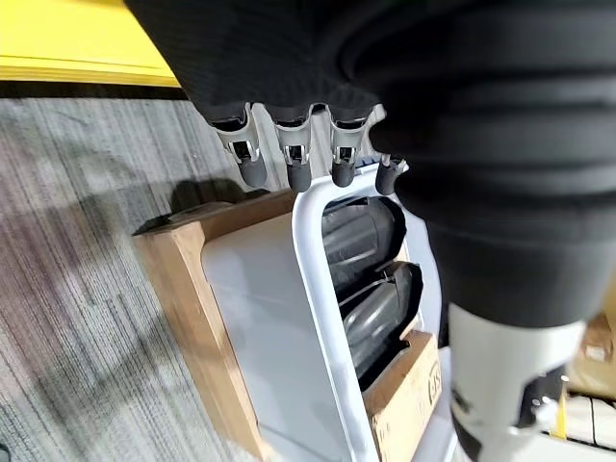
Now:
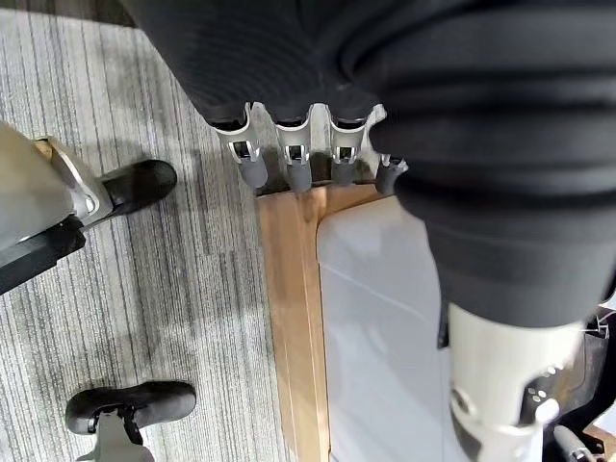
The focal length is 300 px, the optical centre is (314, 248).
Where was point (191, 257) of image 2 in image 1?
[75, 313]
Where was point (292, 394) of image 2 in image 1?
[215, 397]
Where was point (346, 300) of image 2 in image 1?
[236, 312]
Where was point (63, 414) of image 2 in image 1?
out of view
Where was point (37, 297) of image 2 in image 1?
out of view
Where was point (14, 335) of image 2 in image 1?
out of view
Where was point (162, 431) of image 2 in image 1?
out of view
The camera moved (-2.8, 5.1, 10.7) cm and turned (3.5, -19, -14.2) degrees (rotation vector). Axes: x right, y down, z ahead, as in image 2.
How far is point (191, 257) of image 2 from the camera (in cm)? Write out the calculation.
In image 1: (75, 313)
Lens distortion: small
With the camera's turn undone = (75, 313) rotated by (-3.5, 19, 14.2) degrees = (197, 279)
Disparity in y = 279 − 257 = 22 px
Pixels from centre = 279 − 248 = 31 px
Depth = (focal length × move down − pixels from centre × move ahead) / disparity = (300 × 5.1 − 31 × 10.7) / 22 = (1530 − 331.7) / 22 = 1198.3 / 22 = 54.5 cm
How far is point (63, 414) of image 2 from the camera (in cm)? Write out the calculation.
In image 1: out of view, so can't triangulate
Estimated depth ≈ 49.3 cm
